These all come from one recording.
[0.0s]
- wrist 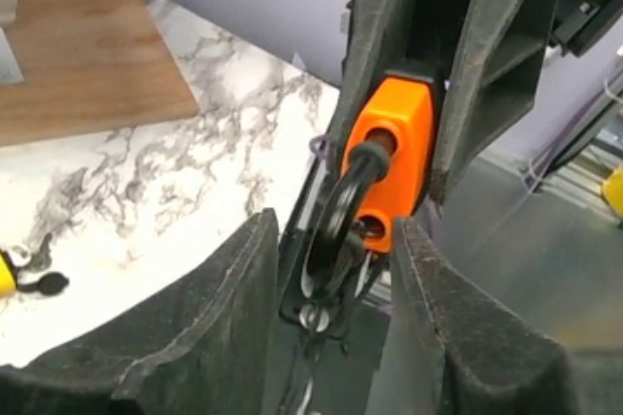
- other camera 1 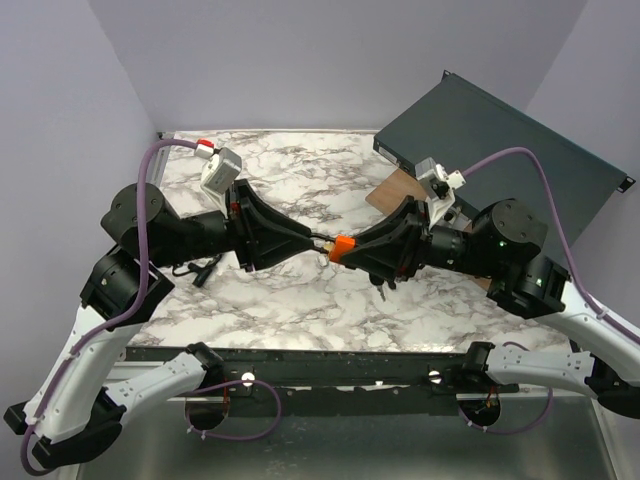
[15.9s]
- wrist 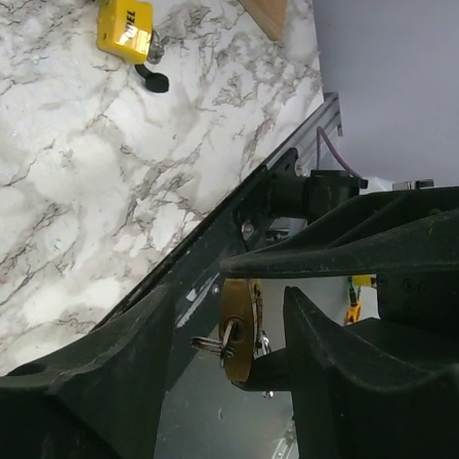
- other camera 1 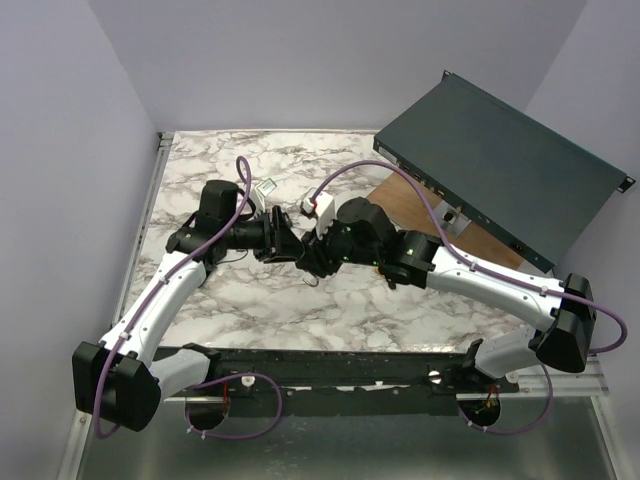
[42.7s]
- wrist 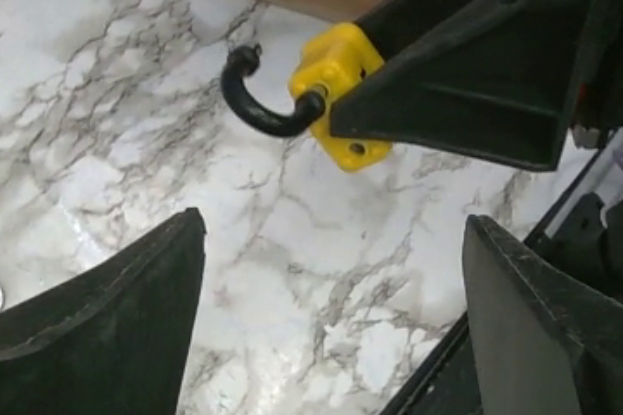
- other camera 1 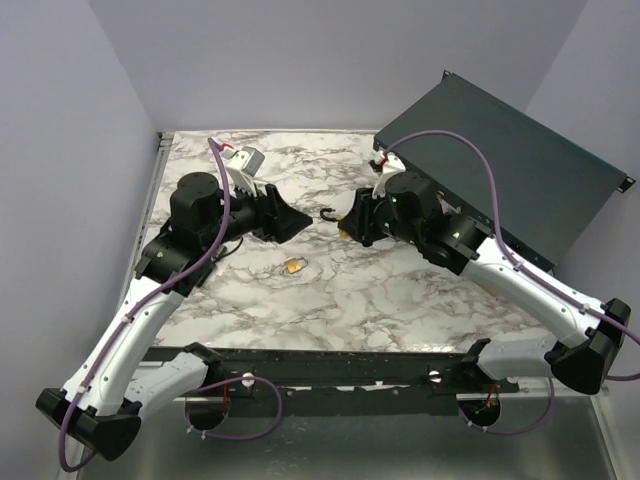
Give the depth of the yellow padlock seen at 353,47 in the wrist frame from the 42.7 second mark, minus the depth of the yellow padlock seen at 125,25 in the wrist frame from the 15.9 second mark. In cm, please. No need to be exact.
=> -7cm.
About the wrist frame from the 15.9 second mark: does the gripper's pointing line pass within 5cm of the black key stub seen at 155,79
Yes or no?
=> No.
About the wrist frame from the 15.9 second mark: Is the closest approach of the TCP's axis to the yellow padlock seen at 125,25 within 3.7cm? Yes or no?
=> No.
